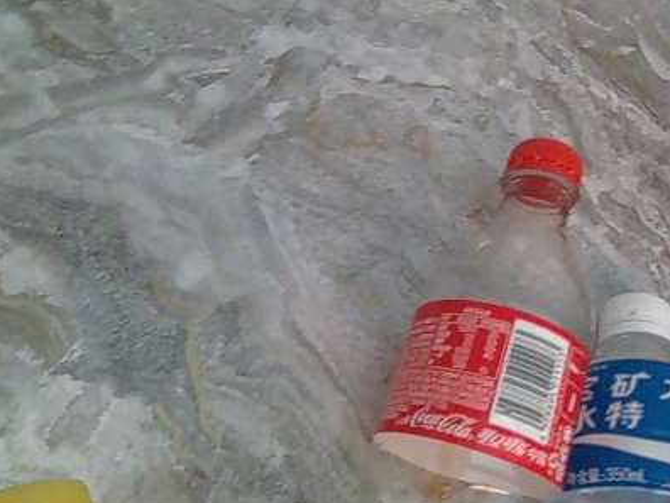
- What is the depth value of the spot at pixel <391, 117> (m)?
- 0.286 m.
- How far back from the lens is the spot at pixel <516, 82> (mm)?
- 310 mm.
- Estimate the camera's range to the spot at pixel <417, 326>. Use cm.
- 22.0 cm.
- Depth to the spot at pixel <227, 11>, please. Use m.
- 0.285 m.
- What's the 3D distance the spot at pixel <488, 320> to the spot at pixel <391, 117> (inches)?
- 4.7 in.
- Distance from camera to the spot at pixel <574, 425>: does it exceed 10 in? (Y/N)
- N.
